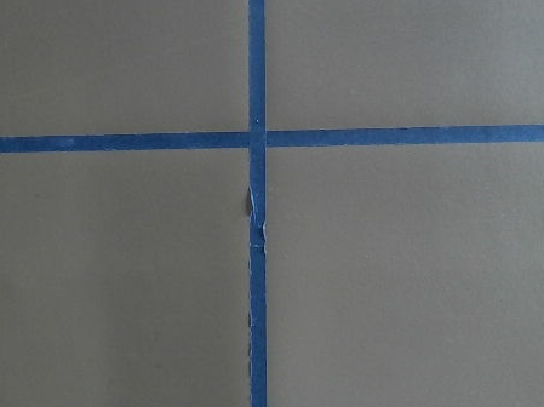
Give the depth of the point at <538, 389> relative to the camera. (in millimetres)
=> about 328 millimetres
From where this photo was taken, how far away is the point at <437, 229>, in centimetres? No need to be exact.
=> about 33 centimetres
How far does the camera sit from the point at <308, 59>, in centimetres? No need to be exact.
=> about 34 centimetres
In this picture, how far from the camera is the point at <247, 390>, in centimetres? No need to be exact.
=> about 34 centimetres
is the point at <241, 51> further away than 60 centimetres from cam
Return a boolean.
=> false
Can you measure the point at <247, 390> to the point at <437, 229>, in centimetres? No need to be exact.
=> about 15 centimetres
